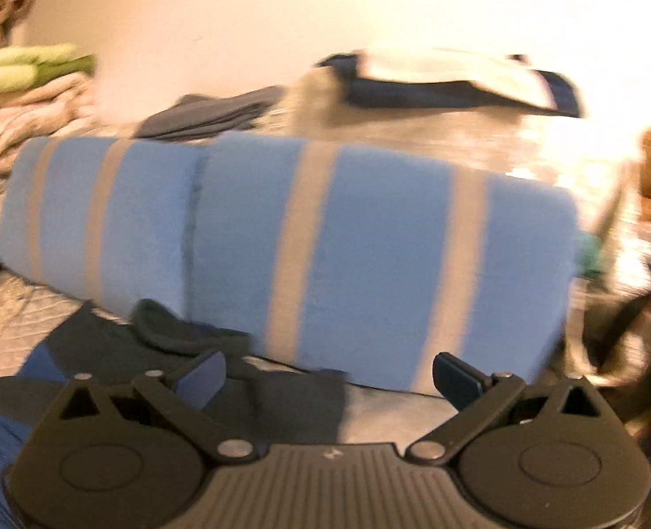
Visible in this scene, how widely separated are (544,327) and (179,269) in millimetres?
579

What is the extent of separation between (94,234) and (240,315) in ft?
1.05

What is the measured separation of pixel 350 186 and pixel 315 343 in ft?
0.75

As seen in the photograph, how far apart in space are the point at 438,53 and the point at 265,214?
14.83 inches

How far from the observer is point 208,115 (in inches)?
22.27

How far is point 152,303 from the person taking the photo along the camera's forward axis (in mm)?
472

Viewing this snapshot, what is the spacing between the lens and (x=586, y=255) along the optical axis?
0.42 metres

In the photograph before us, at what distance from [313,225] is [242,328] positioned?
20.0 cm

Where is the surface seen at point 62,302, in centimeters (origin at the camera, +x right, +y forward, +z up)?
(-57.9, 55.1, -7.8)

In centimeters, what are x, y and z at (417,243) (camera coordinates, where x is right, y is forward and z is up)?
(11.9, 41.8, 2.8)

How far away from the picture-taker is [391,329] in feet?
1.45

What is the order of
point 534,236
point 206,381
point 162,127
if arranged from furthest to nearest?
1. point 162,127
2. point 534,236
3. point 206,381

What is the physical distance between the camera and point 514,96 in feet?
1.31

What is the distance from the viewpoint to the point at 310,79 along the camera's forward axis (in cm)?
51.7

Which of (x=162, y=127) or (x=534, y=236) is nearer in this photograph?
(x=534, y=236)

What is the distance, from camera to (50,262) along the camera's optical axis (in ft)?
1.67

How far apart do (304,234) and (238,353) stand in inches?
7.40

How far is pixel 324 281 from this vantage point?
449 millimetres

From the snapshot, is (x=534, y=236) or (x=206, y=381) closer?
(x=206, y=381)

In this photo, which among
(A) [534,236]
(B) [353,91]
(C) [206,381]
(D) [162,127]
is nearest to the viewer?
(C) [206,381]

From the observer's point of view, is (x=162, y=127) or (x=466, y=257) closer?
(x=466, y=257)

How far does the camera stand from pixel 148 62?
0.73 meters

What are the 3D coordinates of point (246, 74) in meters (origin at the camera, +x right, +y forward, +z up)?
(-0.193, 0.694, 0.464)
